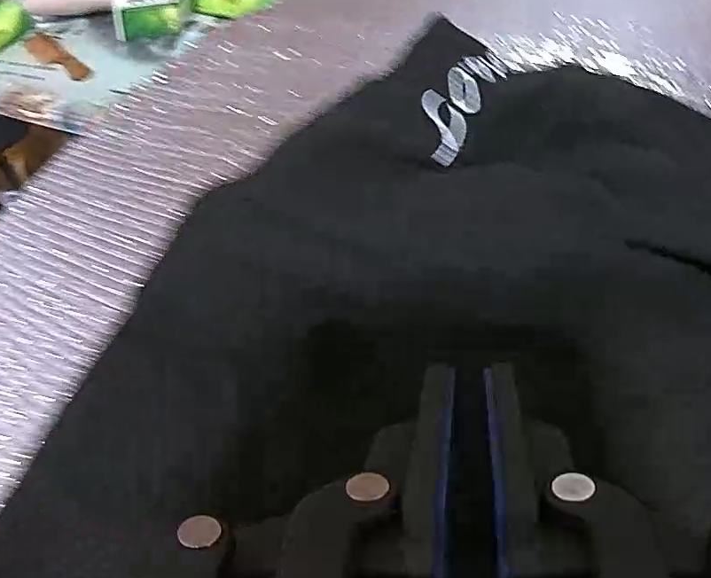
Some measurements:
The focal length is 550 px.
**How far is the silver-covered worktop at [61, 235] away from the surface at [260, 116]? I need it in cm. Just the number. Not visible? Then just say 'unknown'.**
10.8

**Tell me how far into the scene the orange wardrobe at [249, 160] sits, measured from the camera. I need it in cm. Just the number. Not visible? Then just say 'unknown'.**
unknown

